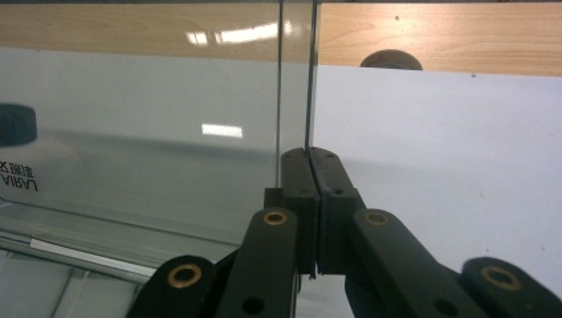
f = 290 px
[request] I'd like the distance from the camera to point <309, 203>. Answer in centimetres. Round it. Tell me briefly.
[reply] Relative to the camera, point <309, 203> sits at a depth of 8 cm.
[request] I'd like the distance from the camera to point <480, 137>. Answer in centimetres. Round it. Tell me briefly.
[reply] Relative to the camera, point <480, 137> sits at a depth of 18 cm.
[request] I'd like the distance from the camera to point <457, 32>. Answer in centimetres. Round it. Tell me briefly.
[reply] Relative to the camera, point <457, 32> sits at a depth of 24 cm.
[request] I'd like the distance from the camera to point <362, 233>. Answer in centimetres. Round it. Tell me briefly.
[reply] Relative to the camera, point <362, 233> sits at a depth of 7 cm.
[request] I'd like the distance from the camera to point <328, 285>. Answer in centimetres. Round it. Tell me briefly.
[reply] Relative to the camera, point <328, 285> sits at a depth of 16 cm.
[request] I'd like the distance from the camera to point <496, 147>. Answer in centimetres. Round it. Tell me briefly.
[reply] Relative to the camera, point <496, 147> sits at a depth of 17 cm.
